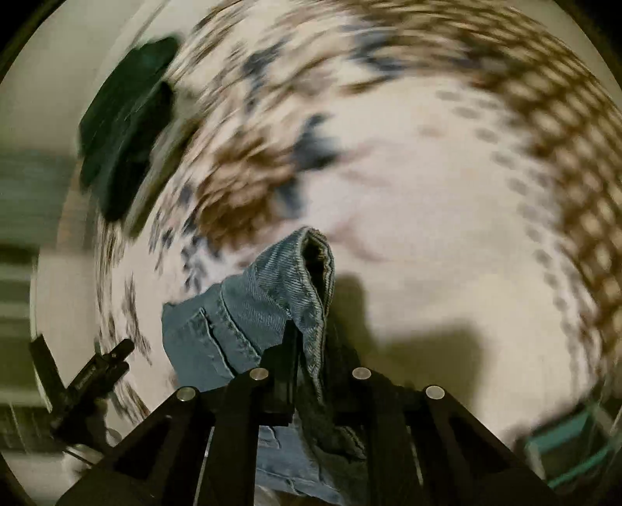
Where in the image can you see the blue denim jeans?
[249, 311]

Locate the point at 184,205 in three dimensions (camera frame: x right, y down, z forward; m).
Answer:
(-0.190, -0.089, 0.322)

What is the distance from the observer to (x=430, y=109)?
142mm

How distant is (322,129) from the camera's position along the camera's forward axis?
19.4 centimetres

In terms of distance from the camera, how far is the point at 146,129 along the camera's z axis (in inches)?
12.07

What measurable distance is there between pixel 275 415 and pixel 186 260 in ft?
0.983

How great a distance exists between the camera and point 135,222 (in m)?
0.441

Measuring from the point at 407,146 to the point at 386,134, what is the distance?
0.021 m

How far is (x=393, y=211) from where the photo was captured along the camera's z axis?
0.164 meters

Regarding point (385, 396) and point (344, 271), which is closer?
point (385, 396)

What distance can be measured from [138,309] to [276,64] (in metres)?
0.564

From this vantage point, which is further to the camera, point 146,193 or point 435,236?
point 146,193

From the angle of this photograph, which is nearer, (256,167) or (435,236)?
(435,236)

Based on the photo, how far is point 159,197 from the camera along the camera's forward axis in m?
0.393

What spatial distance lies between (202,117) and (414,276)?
0.415 metres

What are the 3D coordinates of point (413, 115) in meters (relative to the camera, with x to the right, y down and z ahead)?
(0.082, -0.116, 0.150)

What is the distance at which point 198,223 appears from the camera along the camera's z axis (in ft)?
0.954

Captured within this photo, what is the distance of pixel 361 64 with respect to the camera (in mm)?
172
